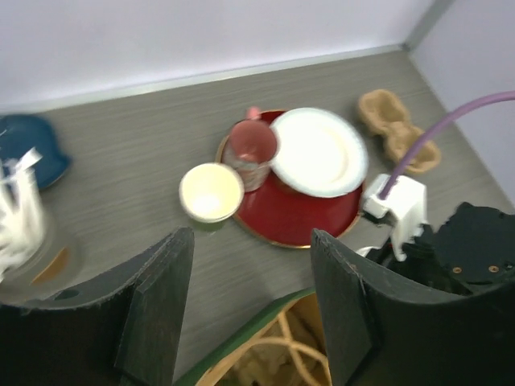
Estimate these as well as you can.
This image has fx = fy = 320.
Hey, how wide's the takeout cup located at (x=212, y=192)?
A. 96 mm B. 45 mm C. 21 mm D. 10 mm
A
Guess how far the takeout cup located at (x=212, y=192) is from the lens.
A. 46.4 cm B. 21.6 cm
A
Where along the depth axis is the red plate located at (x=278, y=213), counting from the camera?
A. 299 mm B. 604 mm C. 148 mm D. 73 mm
B
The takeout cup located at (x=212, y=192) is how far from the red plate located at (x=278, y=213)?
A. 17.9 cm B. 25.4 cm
A
